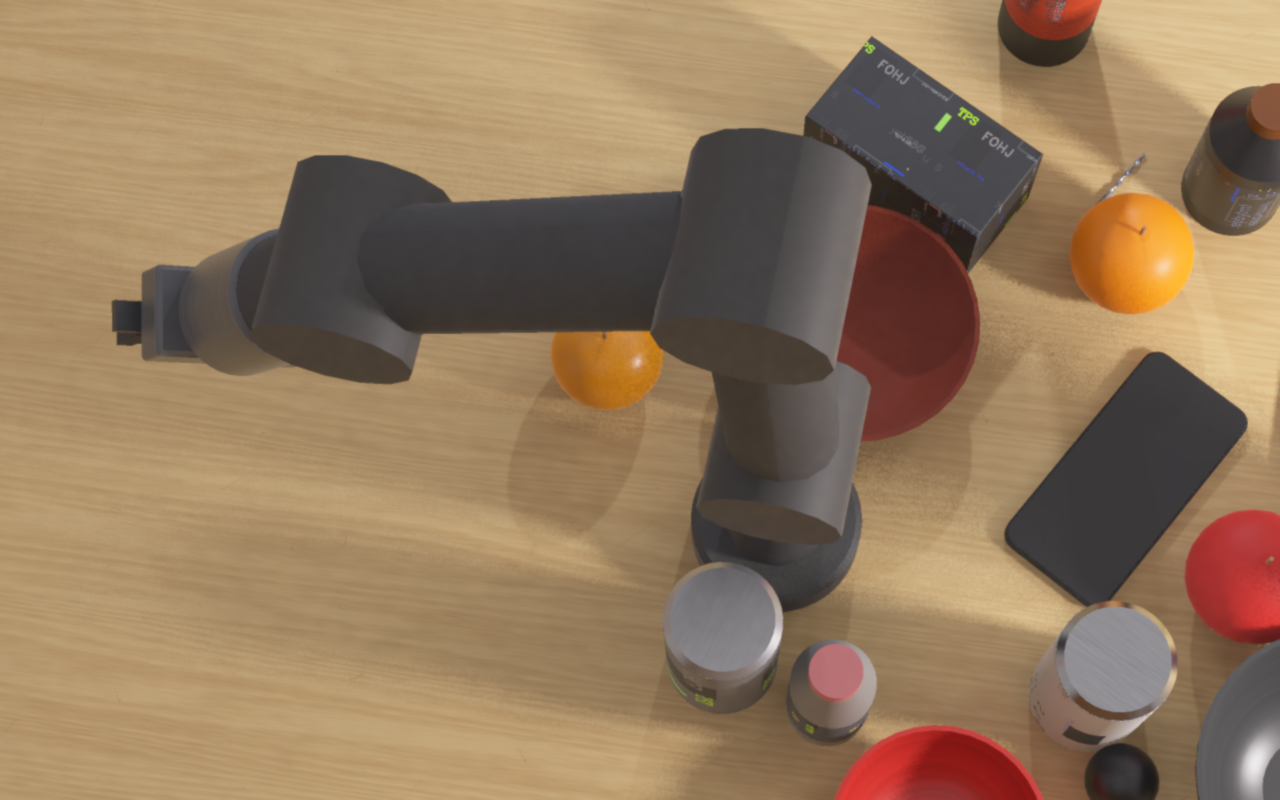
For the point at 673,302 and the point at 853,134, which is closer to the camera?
the point at 673,302

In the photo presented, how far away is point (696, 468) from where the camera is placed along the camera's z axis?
1.45 meters

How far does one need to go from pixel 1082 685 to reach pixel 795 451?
0.24m

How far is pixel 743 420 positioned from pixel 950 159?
36.6cm

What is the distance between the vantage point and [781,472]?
3.935ft

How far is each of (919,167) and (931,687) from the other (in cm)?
31.1

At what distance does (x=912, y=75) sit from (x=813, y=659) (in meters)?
0.38

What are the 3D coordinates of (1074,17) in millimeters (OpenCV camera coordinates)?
(267, -235, 1459)

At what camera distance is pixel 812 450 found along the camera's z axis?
1.18 m

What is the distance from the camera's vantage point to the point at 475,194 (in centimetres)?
151.1

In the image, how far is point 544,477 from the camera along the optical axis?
1455 mm

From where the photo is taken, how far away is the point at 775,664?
4.464 feet

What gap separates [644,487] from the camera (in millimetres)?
1452

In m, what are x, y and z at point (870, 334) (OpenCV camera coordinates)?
(0.143, -0.041, 1.472)

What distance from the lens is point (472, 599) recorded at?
4.707ft

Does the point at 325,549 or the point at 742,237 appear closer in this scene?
the point at 742,237

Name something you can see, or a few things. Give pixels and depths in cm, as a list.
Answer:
- phone (1125, 479): 143.6 cm
